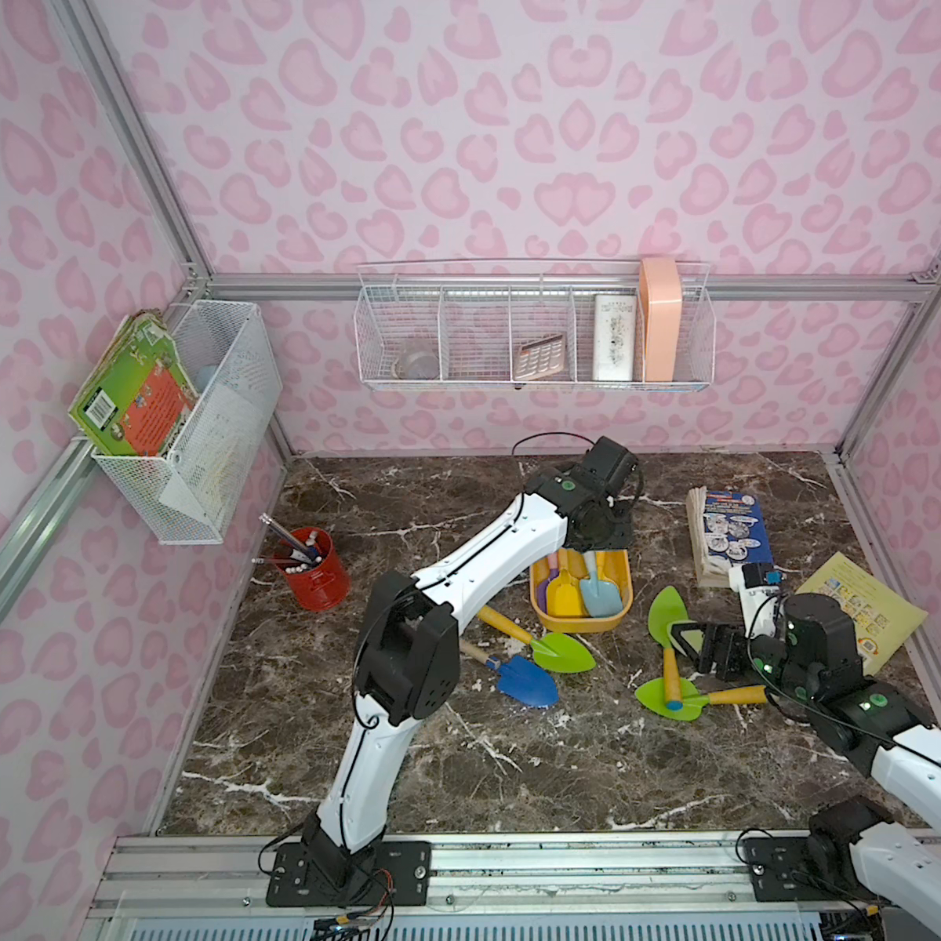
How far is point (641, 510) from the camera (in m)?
1.14
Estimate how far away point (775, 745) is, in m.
0.85
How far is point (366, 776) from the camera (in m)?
0.60
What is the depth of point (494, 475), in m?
1.20
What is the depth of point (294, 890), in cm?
73.6
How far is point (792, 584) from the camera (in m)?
1.03
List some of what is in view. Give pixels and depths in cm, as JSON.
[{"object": "purple shovel pink handle", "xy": [543, 589], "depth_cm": 100.6}, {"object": "green pointed trowel yellow handle", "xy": [554, 651], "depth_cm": 94.6}, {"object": "round green trowel yellow handle", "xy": [653, 693], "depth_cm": 89.4}, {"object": "thick blue cover book", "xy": [728, 530], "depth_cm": 107.2}, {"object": "narrow green trowel yellow handle", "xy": [669, 608], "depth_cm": 98.7}, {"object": "red pen cup", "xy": [306, 556], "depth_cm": 97.0}]
